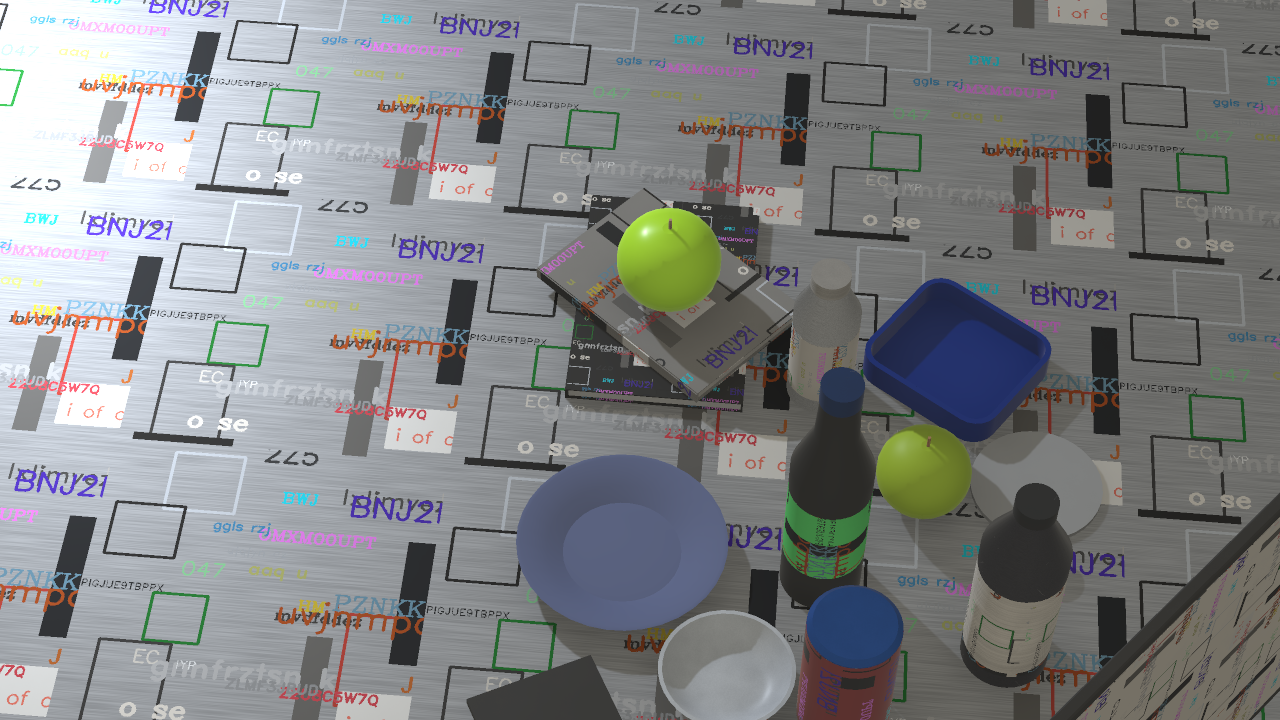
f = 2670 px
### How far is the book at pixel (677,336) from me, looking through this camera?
It's about 2.08 m away.

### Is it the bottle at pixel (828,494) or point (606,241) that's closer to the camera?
Pretty sure it's the bottle at pixel (828,494).

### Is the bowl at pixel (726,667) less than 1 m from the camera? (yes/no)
No.

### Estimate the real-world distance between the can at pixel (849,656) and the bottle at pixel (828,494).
My estimate is 0.12 m.

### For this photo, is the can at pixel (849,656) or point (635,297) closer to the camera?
The can at pixel (849,656) is closer.

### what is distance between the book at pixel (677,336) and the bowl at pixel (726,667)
Around 0.29 m.

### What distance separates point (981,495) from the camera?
About 2.01 m from the camera.

